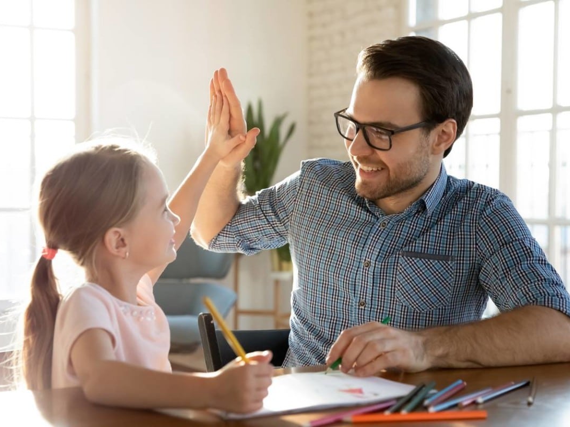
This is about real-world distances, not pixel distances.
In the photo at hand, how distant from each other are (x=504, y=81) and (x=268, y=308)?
8.61ft

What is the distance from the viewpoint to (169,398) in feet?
3.57

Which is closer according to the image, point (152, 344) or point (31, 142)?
point (152, 344)

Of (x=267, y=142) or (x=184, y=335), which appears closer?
(x=184, y=335)

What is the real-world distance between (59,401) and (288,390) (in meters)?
0.37

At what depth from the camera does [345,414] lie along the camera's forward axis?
1.11m

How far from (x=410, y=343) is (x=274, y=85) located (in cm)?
451

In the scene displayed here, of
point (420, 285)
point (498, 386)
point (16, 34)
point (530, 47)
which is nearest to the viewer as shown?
point (498, 386)

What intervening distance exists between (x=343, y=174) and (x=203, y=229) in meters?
0.46

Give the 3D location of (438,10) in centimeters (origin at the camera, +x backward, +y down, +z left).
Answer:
(-464, -126, -96)

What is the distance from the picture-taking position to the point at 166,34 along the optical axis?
17.5 ft

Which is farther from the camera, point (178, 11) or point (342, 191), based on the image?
point (178, 11)

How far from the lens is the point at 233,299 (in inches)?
183

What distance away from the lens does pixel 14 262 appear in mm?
4994

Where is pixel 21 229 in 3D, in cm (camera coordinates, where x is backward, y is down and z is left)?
(-501, 11, 177)

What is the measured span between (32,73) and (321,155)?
84.5 inches

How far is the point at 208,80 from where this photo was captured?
218 inches

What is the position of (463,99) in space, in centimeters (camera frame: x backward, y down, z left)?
(-213, -32, -51)

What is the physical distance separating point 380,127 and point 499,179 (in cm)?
237

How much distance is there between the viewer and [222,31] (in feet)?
18.2

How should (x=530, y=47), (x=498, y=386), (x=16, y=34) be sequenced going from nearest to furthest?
(x=498, y=386), (x=530, y=47), (x=16, y=34)

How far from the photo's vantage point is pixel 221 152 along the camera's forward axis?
76.3 inches

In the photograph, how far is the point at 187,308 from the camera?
4.79 metres
